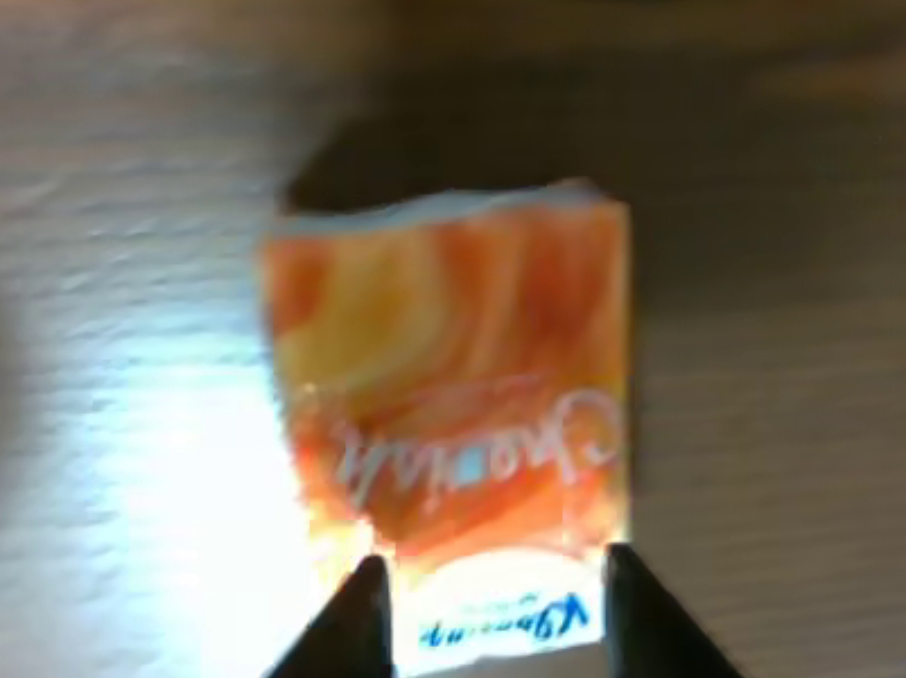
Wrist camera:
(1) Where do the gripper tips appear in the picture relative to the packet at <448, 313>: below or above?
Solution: The gripper tips appear below the packet at <448, 313> in the picture.
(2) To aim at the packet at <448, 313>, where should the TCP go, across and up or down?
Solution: Relative to where the gripper currently aims, the packet at <448, 313> lies 0.5 cm to the left and 3.4 cm up.
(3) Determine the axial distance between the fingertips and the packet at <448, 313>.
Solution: The packet at <448, 313> lies ahead of the gripper tips, along the gripper axis, by 1.9 cm.
